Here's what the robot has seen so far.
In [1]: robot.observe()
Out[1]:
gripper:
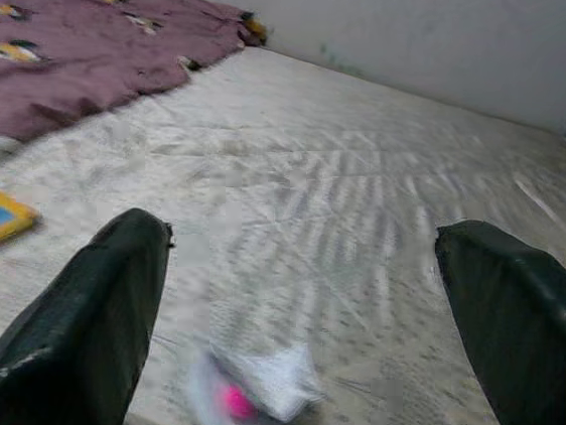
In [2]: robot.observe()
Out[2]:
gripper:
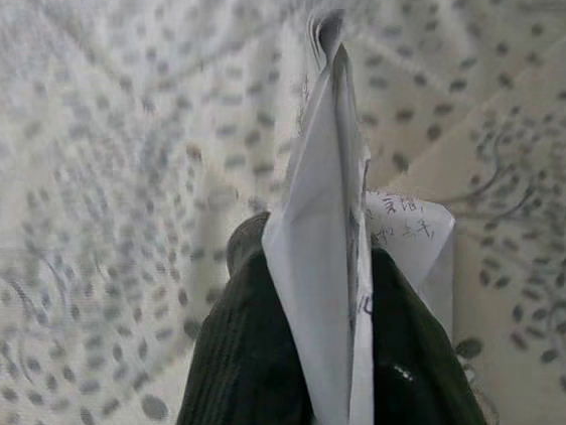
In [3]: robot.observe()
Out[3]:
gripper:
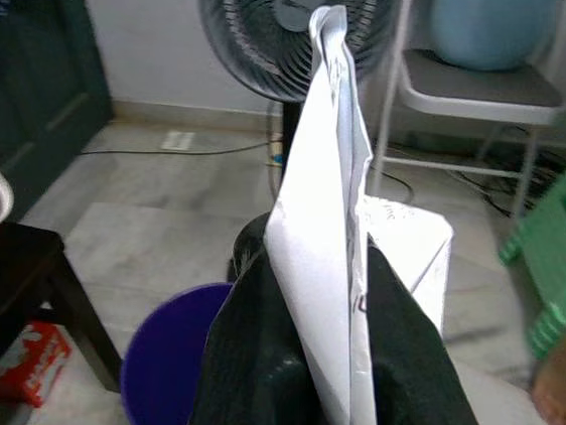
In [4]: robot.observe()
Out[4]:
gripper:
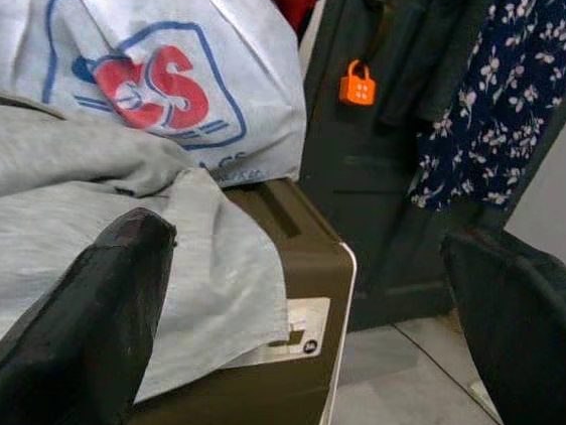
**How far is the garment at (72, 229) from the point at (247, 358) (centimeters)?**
15.0 centimetres

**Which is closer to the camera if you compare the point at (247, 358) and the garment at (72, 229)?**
The garment at (72, 229)

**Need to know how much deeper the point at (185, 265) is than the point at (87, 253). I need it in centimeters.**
15.9 centimetres

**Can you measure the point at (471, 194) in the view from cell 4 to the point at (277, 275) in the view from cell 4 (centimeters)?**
87.1 centimetres

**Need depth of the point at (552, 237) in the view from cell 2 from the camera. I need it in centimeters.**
13.7 centimetres

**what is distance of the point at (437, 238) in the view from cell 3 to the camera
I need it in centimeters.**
11.1 centimetres

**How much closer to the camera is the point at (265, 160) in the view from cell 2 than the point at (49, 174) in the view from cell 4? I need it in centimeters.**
7.6 centimetres

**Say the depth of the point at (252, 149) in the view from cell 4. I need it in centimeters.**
37.0 centimetres

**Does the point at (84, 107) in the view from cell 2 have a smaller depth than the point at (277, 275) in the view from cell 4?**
Yes

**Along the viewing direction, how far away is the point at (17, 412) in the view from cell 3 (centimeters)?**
77.3 centimetres

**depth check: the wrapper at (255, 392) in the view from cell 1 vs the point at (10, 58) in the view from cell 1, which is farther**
The point at (10, 58) in the view from cell 1

